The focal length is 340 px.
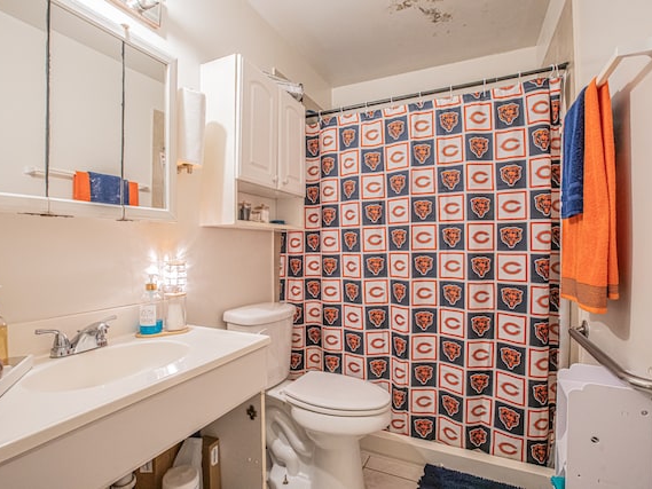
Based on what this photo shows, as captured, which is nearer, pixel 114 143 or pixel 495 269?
pixel 114 143

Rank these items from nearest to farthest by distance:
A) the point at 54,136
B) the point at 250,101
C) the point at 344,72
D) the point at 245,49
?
the point at 54,136
the point at 250,101
the point at 245,49
the point at 344,72

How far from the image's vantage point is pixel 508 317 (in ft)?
5.37

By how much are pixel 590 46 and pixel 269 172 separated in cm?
134

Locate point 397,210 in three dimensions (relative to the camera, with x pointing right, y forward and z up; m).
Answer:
(0.37, 1.84, 0.18)

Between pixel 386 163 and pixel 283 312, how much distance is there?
959 mm

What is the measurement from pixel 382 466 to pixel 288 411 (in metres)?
0.61

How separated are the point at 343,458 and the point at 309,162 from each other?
1.52 m

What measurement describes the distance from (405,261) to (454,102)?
836 mm

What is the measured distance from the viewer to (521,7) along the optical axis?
1909 millimetres

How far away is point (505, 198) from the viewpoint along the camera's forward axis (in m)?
1.65

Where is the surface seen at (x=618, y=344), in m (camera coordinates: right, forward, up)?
(0.81, 0.99, -0.28)

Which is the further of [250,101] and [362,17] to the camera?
[362,17]

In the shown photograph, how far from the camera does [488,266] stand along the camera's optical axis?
168 cm

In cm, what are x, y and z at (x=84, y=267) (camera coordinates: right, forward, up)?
(-77, 107, -7)

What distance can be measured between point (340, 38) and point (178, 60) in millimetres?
1182

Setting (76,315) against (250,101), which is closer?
(76,315)

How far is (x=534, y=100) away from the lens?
1600 millimetres

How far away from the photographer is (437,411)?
5.85 feet

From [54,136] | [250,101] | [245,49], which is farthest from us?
[245,49]

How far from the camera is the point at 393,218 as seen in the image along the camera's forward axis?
1.84 m

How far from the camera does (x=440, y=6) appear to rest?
1897 millimetres

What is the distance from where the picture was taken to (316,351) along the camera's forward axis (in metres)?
2.04
